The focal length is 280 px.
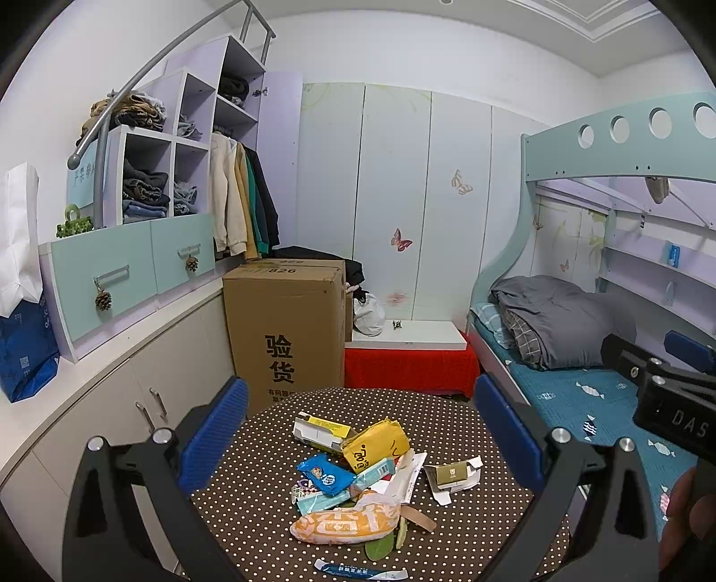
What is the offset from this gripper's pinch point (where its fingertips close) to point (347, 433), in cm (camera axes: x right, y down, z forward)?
(-1.9, 16.7, 25.0)

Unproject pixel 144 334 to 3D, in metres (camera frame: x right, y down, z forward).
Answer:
(-0.583, 0.096, 0.576)

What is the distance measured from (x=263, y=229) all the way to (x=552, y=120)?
2040 millimetres

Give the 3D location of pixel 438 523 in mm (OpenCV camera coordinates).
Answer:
(106, 299, 265)

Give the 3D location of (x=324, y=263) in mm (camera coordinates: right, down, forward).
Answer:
(-151, -155, 1180)

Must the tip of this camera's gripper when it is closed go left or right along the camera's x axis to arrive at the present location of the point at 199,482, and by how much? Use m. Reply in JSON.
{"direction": "left", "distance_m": 0.051}

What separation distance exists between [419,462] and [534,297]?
4.358 ft

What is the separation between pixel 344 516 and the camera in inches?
9.77

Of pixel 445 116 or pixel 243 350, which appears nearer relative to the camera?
pixel 243 350

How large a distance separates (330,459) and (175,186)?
1049 mm

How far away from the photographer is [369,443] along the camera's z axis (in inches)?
13.62

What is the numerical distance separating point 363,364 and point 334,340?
1.547ft

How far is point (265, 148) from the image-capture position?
1353mm

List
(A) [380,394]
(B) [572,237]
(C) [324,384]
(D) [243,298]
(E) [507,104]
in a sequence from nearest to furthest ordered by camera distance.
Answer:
(A) [380,394] < (D) [243,298] < (C) [324,384] < (E) [507,104] < (B) [572,237]

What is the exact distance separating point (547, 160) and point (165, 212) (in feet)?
5.932

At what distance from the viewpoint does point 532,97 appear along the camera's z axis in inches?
48.54

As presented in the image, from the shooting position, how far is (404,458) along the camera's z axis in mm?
363

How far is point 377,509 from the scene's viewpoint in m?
0.258

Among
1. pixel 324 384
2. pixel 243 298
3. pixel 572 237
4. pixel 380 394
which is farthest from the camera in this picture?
pixel 572 237

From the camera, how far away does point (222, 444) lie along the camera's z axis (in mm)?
83

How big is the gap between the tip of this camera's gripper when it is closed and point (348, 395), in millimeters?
445

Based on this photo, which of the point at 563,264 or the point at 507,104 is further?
the point at 563,264

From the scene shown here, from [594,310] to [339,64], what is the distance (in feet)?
6.794

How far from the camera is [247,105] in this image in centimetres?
125.9

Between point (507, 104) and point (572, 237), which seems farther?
point (572, 237)

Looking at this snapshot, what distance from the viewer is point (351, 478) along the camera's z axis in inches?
12.51

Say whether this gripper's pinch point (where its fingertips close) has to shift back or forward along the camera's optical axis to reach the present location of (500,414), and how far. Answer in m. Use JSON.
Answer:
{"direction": "back", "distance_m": 0.046}
